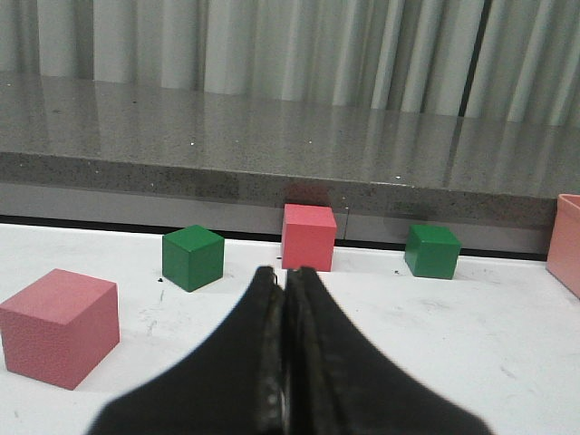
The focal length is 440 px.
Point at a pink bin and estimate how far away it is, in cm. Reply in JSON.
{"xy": [565, 245], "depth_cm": 54.9}
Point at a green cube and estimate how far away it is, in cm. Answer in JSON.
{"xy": [192, 249], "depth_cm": 44.9}
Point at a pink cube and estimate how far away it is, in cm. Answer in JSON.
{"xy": [59, 323], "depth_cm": 31.1}
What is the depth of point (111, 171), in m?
0.55
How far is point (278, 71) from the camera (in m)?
1.09
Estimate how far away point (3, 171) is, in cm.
54.7
